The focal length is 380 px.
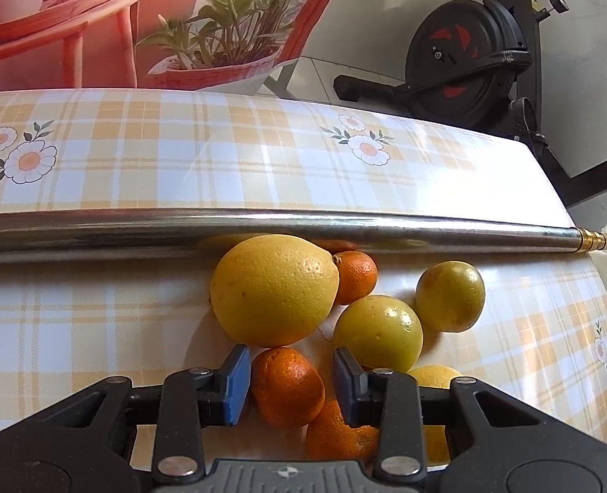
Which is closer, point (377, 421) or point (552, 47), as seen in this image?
point (377, 421)

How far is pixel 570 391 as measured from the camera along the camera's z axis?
0.263 metres

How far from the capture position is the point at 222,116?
28.1 centimetres

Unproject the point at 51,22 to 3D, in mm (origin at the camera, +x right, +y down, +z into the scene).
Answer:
(-314, -293, 339)

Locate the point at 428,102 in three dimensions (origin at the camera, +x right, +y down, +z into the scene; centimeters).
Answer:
(40.7, -46.9, 112.2)

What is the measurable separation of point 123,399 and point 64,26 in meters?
0.509

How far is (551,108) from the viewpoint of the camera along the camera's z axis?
3.177 feet

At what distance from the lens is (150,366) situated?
0.169m

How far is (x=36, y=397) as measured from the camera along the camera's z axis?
0.452ft

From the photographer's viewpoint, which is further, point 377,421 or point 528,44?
point 528,44

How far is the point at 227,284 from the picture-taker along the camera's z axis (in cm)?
16.5

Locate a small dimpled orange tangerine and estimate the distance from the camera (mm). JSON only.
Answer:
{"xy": [287, 387], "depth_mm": 156}

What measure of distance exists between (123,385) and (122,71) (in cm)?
59.3

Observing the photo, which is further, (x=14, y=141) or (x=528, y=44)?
(x=528, y=44)

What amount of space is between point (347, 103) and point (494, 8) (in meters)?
0.596

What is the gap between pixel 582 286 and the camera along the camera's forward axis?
349mm

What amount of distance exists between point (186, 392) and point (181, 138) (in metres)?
0.210

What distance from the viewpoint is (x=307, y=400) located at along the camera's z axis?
157mm
